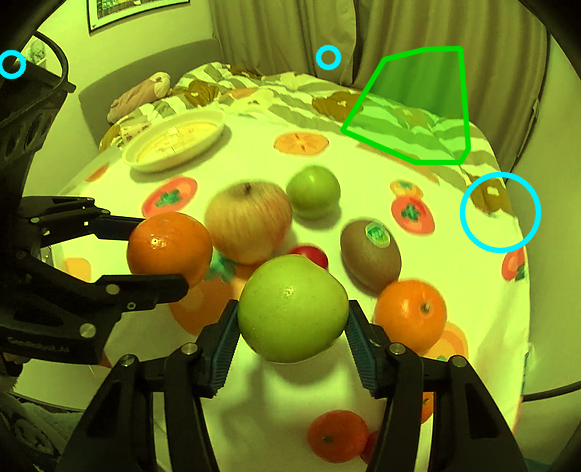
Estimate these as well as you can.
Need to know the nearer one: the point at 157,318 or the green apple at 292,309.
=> the green apple at 292,309
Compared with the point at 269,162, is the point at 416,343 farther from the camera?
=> no
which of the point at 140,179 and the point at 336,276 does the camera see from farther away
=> the point at 140,179
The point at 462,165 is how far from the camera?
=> approx. 616 mm
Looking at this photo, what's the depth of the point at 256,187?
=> approx. 167 mm
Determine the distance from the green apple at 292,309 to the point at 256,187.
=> approx. 109 mm
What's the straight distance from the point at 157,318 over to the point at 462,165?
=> approx. 968 mm
